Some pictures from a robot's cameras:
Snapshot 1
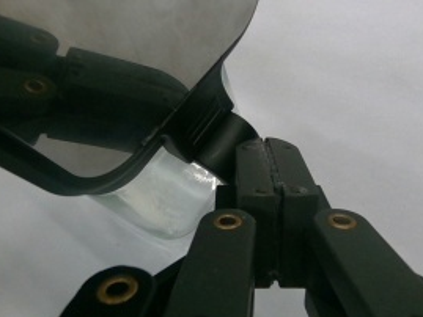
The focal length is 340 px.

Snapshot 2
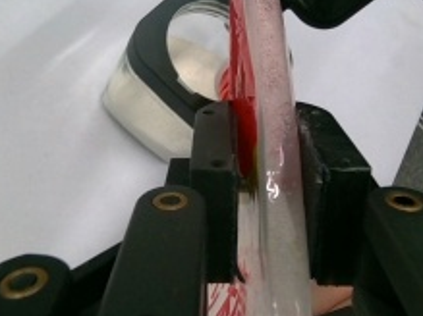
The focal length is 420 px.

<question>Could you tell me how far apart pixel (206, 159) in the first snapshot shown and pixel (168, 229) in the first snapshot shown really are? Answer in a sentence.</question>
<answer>It comes to 7.7 centimetres.</answer>
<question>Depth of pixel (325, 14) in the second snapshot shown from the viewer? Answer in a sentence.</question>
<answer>Pixel (325, 14) in the second snapshot shown sits about 21.2 centimetres away.</answer>
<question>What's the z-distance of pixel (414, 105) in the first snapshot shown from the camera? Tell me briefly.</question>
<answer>Roughly 15.6 centimetres.</answer>
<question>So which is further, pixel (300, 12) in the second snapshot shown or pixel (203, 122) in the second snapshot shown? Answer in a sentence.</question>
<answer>That would be pixel (300, 12) in the second snapshot shown.</answer>
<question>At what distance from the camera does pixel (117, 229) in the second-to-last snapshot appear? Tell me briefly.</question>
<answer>Close to 17.5 centimetres.</answer>
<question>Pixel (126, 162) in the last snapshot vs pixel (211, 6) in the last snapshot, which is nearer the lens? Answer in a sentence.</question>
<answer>Pixel (211, 6) in the last snapshot is in front.</answer>
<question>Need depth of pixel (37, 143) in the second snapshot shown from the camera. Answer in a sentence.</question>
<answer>Pixel (37, 143) in the second snapshot shown sits about 24.0 centimetres away.</answer>
